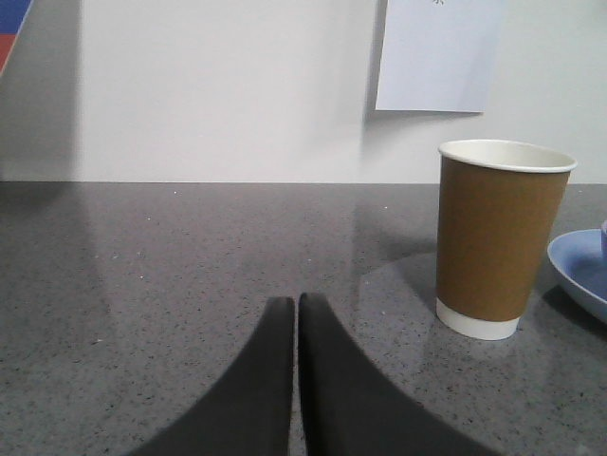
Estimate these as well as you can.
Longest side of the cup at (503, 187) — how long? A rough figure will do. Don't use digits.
Fifteen centimetres
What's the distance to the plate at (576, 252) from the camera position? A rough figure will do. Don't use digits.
Forty-five centimetres
